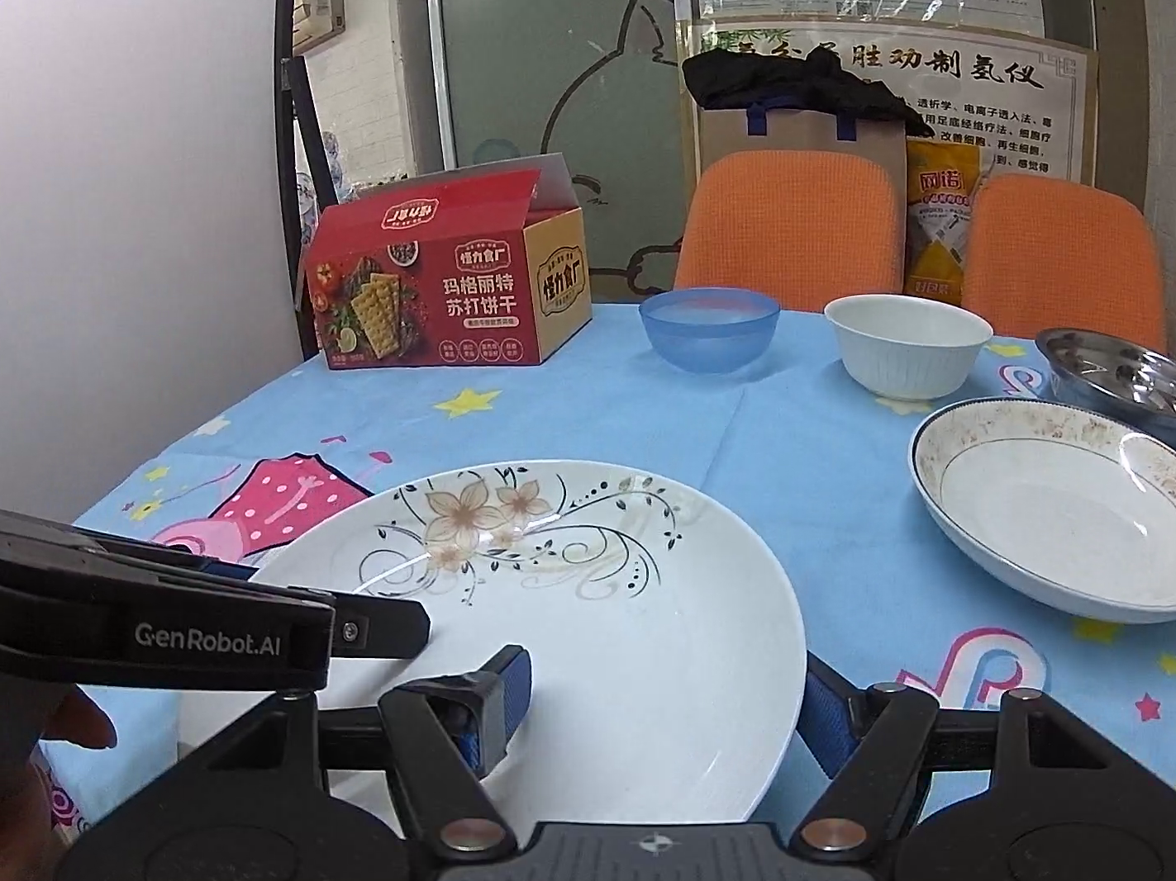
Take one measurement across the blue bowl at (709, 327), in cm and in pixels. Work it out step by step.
Real size ≈ 8.8 cm
Opposite edges: (645, 330), (775, 330)
Size in pixels = 775 − 645 = 130 px
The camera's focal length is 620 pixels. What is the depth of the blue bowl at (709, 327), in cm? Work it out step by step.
Distance from the camera = focal length × real size ÷ size in pixels = 620 × 8.8 ÷ 130 = 42.0 cm
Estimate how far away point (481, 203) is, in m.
0.424
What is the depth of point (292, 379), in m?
0.515
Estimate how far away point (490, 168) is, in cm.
46.8
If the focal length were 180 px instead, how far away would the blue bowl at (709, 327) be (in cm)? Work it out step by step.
Distance from the camera = focal length × real size ÷ size in pixels = 180 × 8.8 ÷ 130 = 12.2 cm
